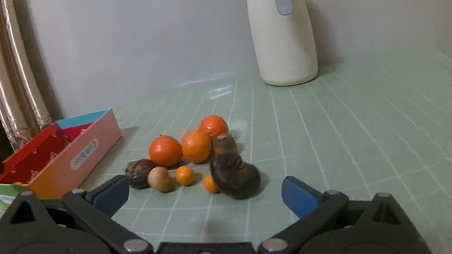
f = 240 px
A laser rangefinder at the camera fires one pulse that strikes both the walnut and the cream thermos jug. Does the reflection off the walnut come back later?
no
If a scanner swept across the photo starting from its right edge, which would it reach first, the cream thermos jug or the walnut?
the cream thermos jug
Of the cream thermos jug and the walnut, is the walnut the one that isn't nearer the camera?
no
Is the list [the walnut, the cream thermos jug] already sorted by image x from largest to smallest, with x growing rightward?
no
If told to leave out the wider object, which of the cream thermos jug or the walnut would you keep?
the walnut
